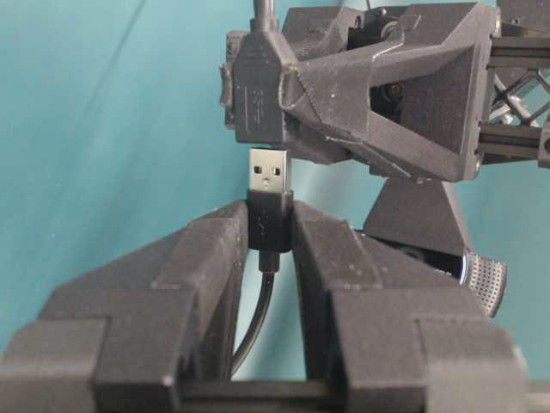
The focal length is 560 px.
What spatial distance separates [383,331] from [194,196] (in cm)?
34.1

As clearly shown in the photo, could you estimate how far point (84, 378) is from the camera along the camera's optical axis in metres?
0.061

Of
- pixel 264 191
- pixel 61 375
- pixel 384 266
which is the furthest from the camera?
pixel 264 191

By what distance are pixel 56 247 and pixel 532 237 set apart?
0.485 m

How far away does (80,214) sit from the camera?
0.313m

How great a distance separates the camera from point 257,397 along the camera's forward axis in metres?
0.067

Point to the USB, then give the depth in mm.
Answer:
(271,176), 153 mm

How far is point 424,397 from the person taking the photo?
2.41 inches

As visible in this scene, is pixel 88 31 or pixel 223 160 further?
pixel 223 160

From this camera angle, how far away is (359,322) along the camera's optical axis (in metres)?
0.071

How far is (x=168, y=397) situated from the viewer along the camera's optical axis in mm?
61

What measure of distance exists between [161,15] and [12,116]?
0.323ft

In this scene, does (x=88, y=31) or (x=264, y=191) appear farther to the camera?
(x=88, y=31)

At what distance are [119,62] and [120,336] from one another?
0.249 metres

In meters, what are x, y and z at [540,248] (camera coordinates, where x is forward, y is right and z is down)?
(0.586, 0.283, 0.035)

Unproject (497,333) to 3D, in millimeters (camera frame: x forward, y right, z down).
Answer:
(68, 28, 15)

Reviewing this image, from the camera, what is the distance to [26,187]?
0.273 meters

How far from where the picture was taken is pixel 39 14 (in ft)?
0.789
